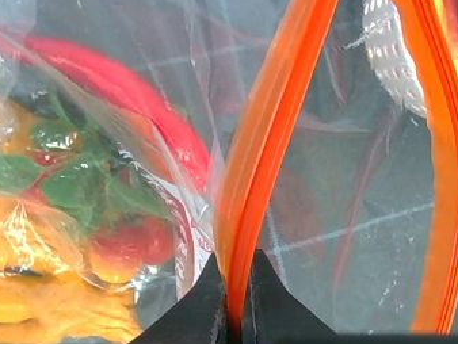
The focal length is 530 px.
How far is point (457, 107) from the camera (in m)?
0.13
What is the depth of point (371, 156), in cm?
29.3
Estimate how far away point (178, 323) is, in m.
0.09
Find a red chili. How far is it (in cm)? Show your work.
Position in the image: (98, 73)
Endpoints: (28, 35), (209, 160)
Size in the image = √((209 − 28)² + (160 − 35)²) = 220 px
Actual size ≈ 10.2 cm
Distance = focal length × actual size / size in the image = 530 × 10.2 / 220 = 24.6 cm
